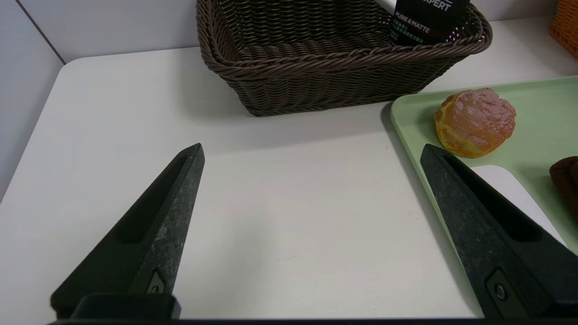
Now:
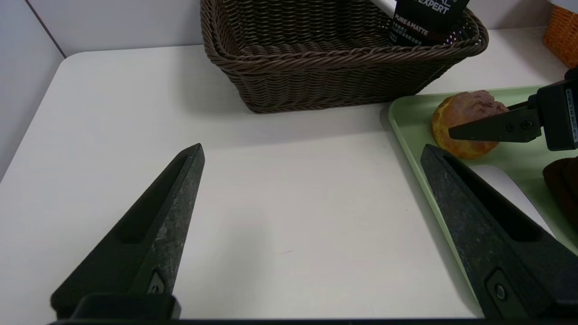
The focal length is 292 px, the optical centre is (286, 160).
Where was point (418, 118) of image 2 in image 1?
[421, 117]
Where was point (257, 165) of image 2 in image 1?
[258, 170]
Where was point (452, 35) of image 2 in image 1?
[455, 31]
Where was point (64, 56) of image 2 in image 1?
[63, 62]
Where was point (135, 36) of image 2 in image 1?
[133, 40]
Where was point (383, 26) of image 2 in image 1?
[383, 22]
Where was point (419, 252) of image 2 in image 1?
[423, 255]
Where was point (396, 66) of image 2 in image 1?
[397, 66]
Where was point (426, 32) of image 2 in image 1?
[428, 30]
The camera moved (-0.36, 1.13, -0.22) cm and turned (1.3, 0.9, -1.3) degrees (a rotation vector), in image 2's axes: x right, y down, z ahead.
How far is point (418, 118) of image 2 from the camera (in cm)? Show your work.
Same point in image 1: (421, 117)
Lens distortion: small
Corrected for the turn = (421, 117) rotated by (-1.3, -0.9, 1.3) degrees = (416, 127)
Disparity in y = 127 - 118 = 9 px, too small to triangulate
Estimated depth ≈ 35.8 cm
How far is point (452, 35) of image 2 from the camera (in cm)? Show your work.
Same point in image 1: (455, 31)
Lens distortion: small
Corrected for the turn = (455, 31) rotated by (-1.3, -0.9, 1.3) degrees = (450, 44)
Disparity in y = 44 - 35 = 9 px, too small to triangulate
Estimated depth ≈ 33.6 cm
